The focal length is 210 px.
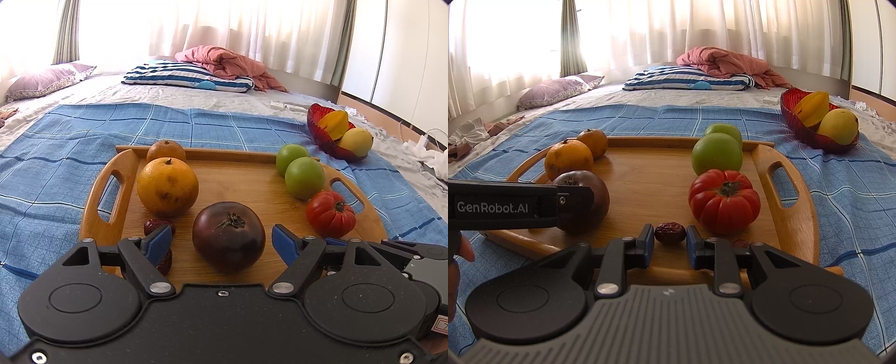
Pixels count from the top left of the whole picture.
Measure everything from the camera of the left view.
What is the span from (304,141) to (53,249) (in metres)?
0.575

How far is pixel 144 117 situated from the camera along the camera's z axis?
0.482m

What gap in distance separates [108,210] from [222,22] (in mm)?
1615

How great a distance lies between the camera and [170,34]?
1.268 metres

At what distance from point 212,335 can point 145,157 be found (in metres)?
0.311

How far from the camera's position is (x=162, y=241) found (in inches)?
4.99

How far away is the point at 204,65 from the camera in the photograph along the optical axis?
3.376 ft

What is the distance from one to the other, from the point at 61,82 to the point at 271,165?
1289mm

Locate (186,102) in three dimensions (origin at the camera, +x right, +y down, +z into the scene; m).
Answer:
(-0.134, -0.264, 0.716)

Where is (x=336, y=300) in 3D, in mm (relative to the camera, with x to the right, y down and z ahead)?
(35, 38, 48)

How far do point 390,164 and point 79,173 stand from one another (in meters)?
0.771

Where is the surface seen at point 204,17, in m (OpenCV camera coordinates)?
(-0.142, -1.198, 1.231)

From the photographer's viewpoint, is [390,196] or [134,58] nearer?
[390,196]

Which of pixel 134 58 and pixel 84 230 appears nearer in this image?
pixel 84 230

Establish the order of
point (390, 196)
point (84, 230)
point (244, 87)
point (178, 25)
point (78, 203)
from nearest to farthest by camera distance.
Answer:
point (84, 230), point (78, 203), point (390, 196), point (244, 87), point (178, 25)

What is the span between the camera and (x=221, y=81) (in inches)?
39.15

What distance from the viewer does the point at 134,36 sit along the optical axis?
1204 mm

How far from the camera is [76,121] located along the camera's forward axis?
0.409 meters

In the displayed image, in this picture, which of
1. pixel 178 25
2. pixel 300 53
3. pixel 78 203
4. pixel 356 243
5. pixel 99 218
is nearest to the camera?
pixel 356 243

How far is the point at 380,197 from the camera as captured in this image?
12.70 inches

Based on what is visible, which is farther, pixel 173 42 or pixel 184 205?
pixel 173 42

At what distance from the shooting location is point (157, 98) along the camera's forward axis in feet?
2.386

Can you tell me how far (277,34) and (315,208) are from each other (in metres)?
1.670
